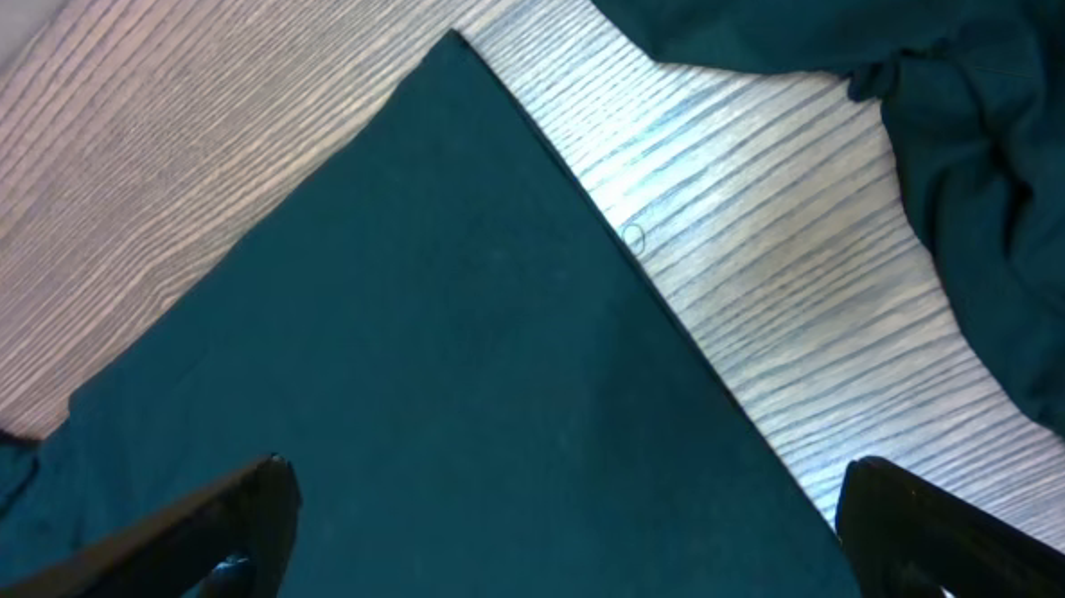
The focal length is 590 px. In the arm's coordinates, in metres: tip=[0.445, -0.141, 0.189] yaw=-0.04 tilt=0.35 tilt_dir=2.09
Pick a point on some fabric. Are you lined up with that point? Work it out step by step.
Fabric: pixel (426, 340)
Spot straight below the gripper: (645, 294)
Offset right in the image ≈ -0.114 m
Offset up in the image ≈ -0.031 m
Image right, in the arm's axes = (cos(yaw), sin(yaw)) = (cos(-0.04), sin(-0.04)) = (0.999, -0.040)
Image up, in the arm's axes = (-sin(yaw), cos(yaw)) = (0.040, 0.999)
Move = offset right × image right + offset up × image up = -0.114 × (0.999, -0.040) + (-0.031) × (0.040, 0.999) = (-0.115, -0.026) m
Target = tip + move = (0.445, -0.141) + (-0.115, -0.026) = (0.330, -0.167) m
Length of the move = √((-0.115)² + (-0.026)²) = 0.118 m
Lined up (within 0.02 m)? 0.118 ≥ 0.02, so no
